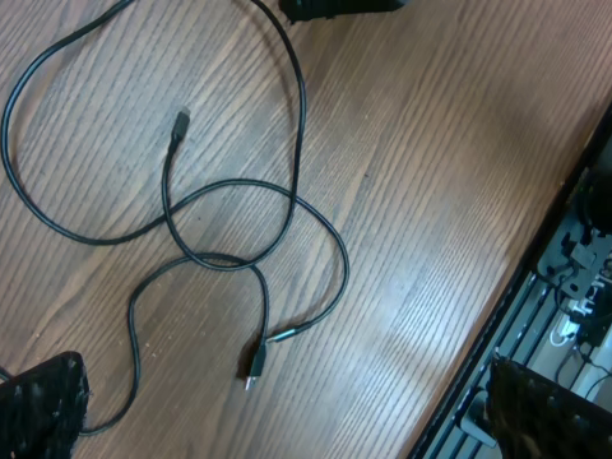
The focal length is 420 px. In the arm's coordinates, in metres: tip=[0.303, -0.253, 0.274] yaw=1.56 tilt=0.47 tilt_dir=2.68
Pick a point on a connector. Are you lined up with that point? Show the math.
Connector: at (259, 357)
Spot straight below the gripper: (223, 256)
Gap right in the picture ≈ 0.031 m
Gap up in the picture ≈ -0.091 m
Picture right, in the arm's axes = (cos(yaw), sin(yaw)) = (cos(1.56), sin(1.56)) = (0.011, 1.000)
Picture up, in the arm's axes = (-sin(yaw), cos(yaw)) = (-1.000, 0.011)
Move = gap right × picture right + gap up × picture up = 0.031 × (0.011, 1.000) + (-0.091) × (-1.000, 0.011) = (0.091, 0.030) m
Goal = tip + move = (0.303, -0.253) + (0.091, 0.030) = (0.394, -0.223) m
Length of the move = √(0.091² + 0.030²) = 0.096 m
Lined up (within 0.02 m)? 0.096 ≥ 0.02, so no
